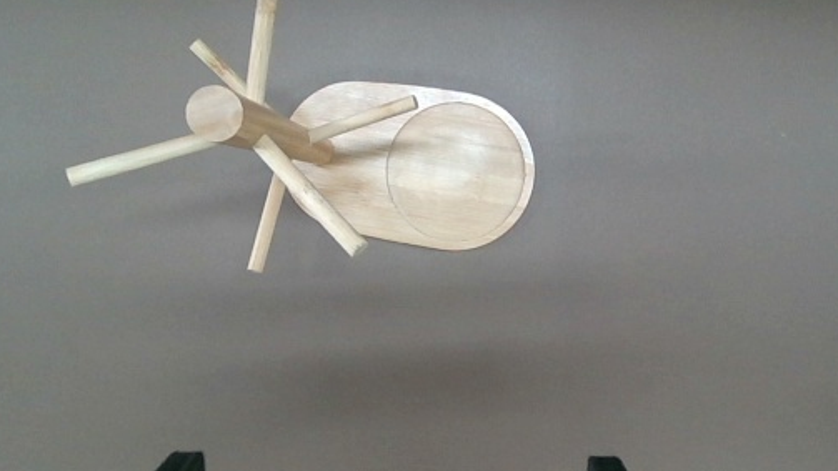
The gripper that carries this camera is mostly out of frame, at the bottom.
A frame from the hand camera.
sideways + vertical offset from gripper axis to the rack seen at 452,175
Answer in centimeters. 2.0 to the right, 6.9 up
how far in front of the tool tip is the rack seen at 452,175, along the approach
Answer in centimeters. Number only. 40.6
